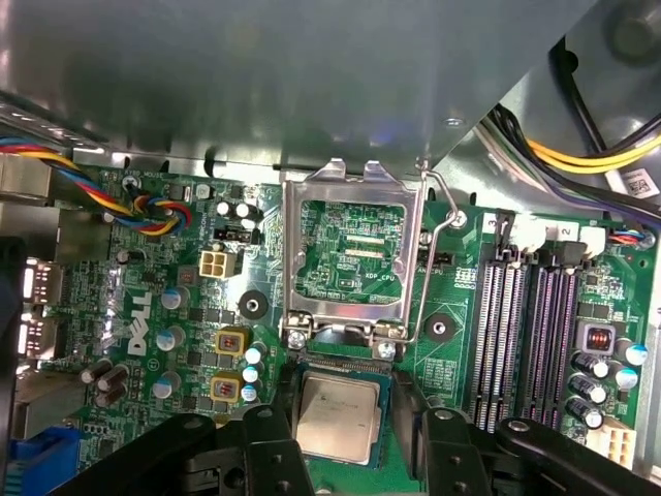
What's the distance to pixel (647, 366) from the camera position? 166 millimeters
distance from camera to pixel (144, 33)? 68 millimeters
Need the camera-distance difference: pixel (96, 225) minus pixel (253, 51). 89 millimeters
